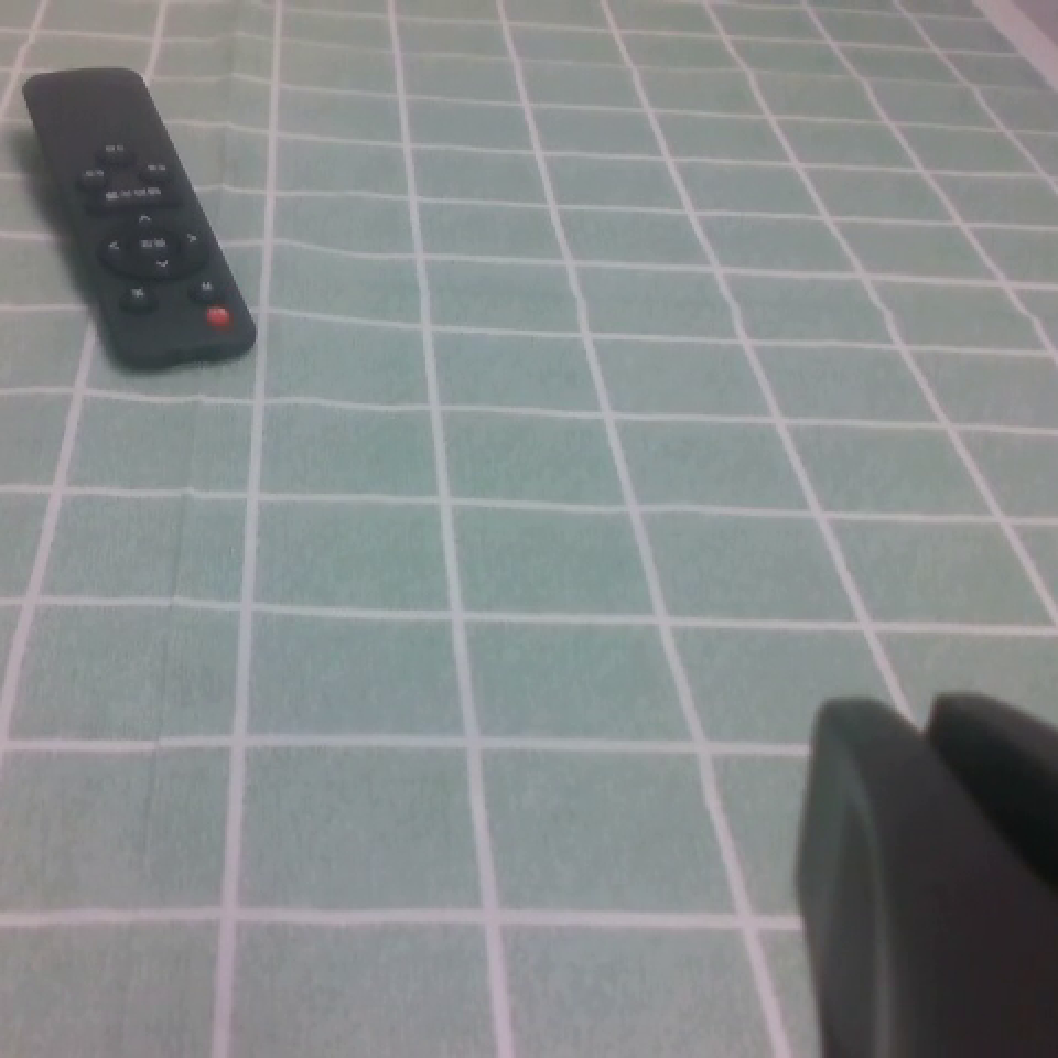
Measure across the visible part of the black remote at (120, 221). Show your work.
True size ≈ 4.2 cm
Opposite edges: (74, 238), (194, 195)
Size in the image = sqrt((194 - 74)^2 + (238 - 195)^2) = 127 px
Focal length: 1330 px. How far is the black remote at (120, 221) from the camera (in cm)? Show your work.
Distance = focal length * true size / size in the image = 1330 * 4.2 / 127 = 44.0 cm
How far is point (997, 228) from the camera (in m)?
0.495
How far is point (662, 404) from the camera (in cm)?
39.5
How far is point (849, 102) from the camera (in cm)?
56.8
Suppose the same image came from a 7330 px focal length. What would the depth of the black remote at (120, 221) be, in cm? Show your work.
Distance = focal length * true size / size in the image = 7330 * 4.2 / 127 = 242.4 cm
